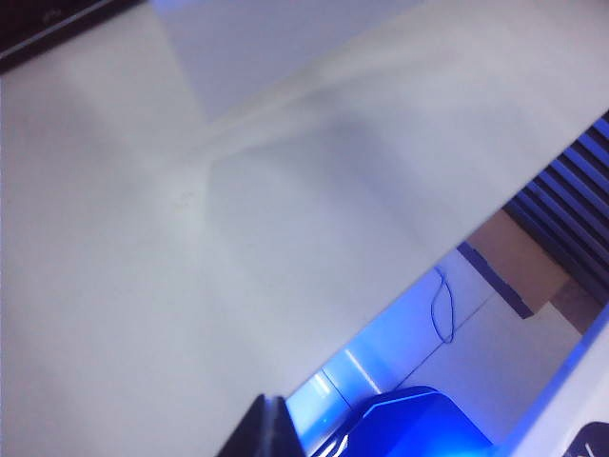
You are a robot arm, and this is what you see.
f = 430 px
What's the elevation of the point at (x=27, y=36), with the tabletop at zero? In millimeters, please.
19

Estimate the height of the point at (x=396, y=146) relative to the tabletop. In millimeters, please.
0

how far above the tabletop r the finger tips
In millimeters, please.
172

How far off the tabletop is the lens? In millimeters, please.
274

